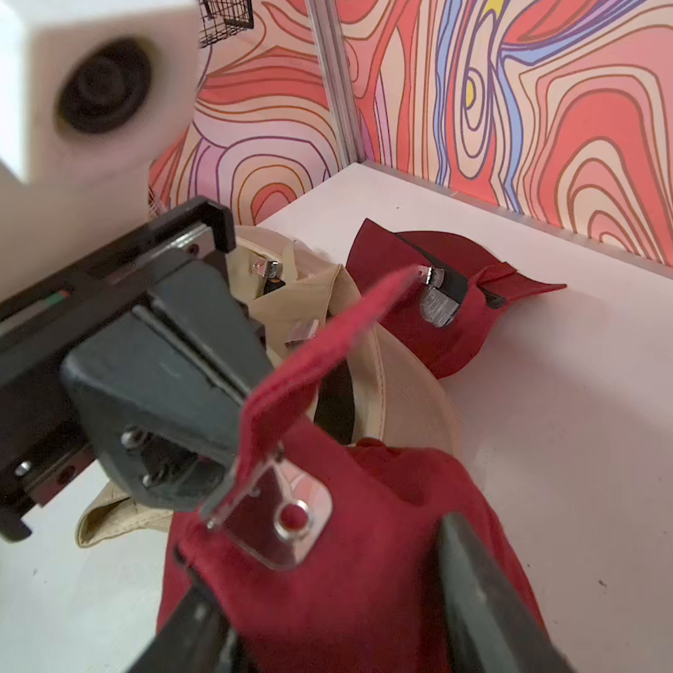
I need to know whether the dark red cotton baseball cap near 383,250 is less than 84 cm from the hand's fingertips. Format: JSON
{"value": true}
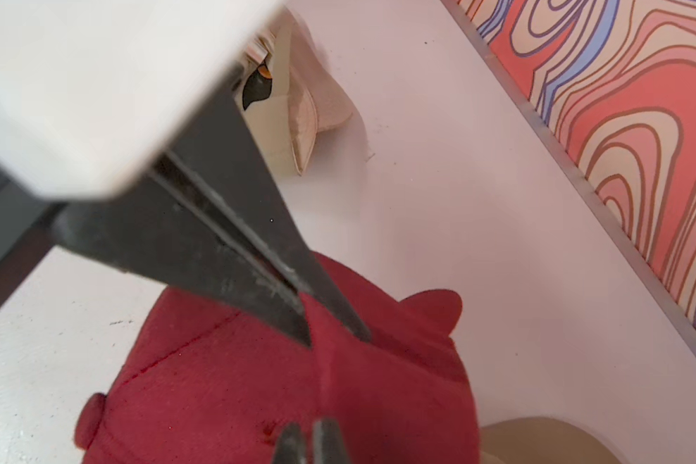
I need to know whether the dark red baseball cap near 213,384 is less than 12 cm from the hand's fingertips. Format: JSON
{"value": true}
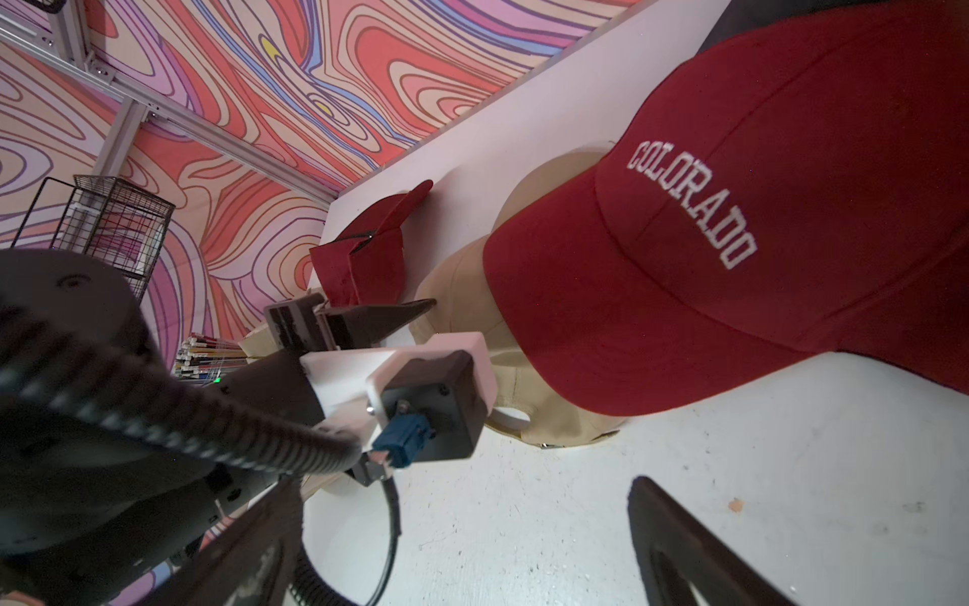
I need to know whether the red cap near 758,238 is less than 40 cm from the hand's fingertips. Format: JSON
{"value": true}
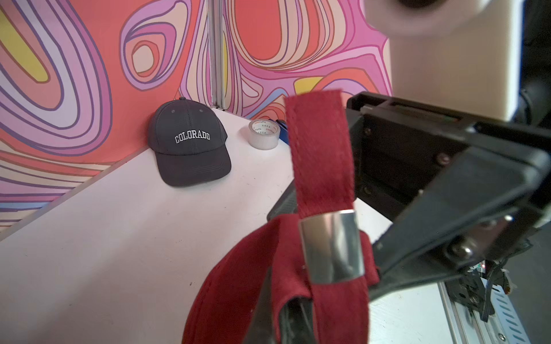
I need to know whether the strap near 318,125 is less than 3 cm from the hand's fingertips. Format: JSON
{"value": false}
